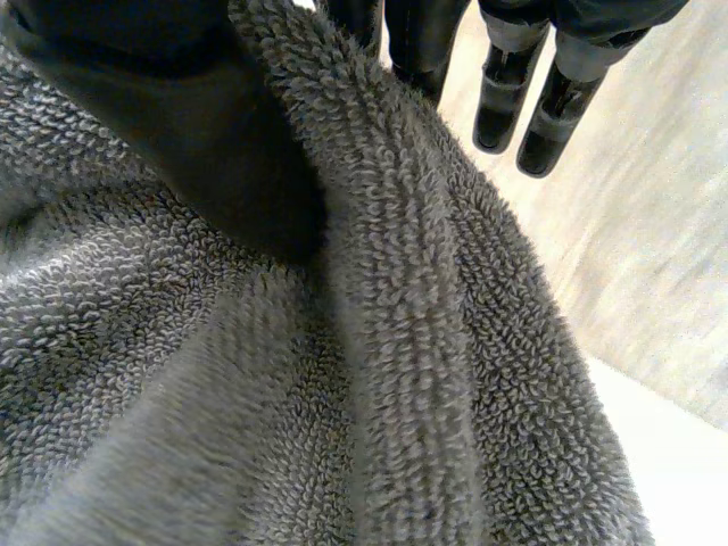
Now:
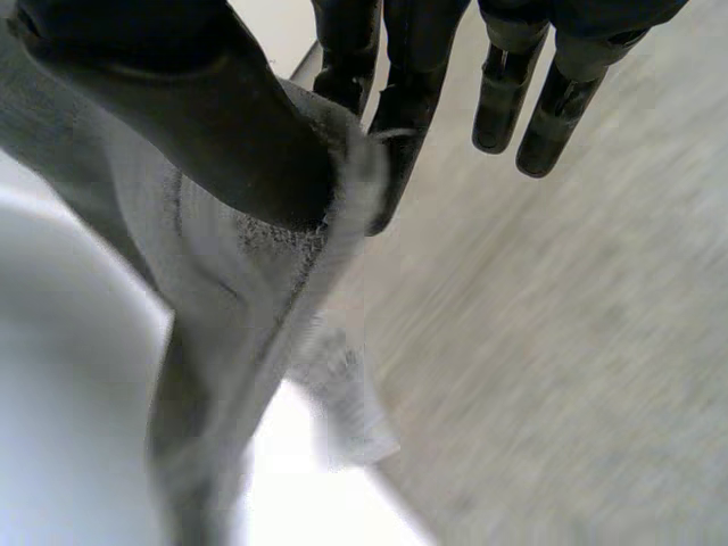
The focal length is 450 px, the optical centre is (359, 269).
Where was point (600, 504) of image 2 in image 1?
out of view
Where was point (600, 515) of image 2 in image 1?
out of view
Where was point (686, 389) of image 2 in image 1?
out of view
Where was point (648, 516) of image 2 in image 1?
out of view
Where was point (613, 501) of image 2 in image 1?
out of view
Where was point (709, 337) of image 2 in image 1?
out of view
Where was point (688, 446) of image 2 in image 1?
out of view
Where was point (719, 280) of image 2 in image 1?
out of view
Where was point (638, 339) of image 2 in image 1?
out of view
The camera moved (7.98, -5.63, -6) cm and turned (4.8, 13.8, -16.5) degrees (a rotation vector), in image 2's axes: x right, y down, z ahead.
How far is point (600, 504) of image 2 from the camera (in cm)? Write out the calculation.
Same point in image 1: out of view, so can't triangulate
Estimated depth ≈ 54.3 cm
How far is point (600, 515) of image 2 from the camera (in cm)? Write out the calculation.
Same point in image 1: out of view, so can't triangulate
Estimated depth ≈ 54.0 cm
